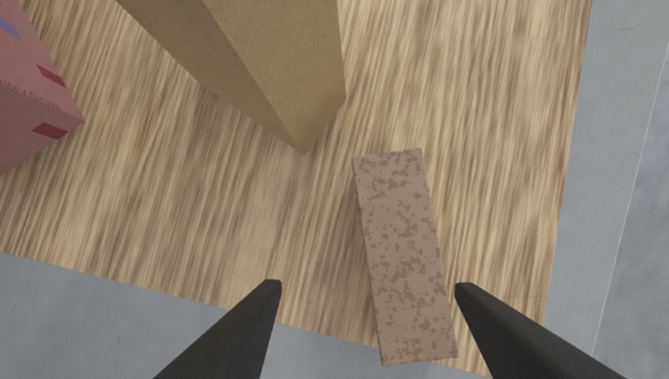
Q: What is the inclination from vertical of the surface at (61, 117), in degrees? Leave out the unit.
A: 0
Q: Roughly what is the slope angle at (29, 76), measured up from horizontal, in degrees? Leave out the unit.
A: 90
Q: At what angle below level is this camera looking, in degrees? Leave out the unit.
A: 81
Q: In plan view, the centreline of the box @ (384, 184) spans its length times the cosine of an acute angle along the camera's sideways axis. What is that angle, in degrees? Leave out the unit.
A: 82
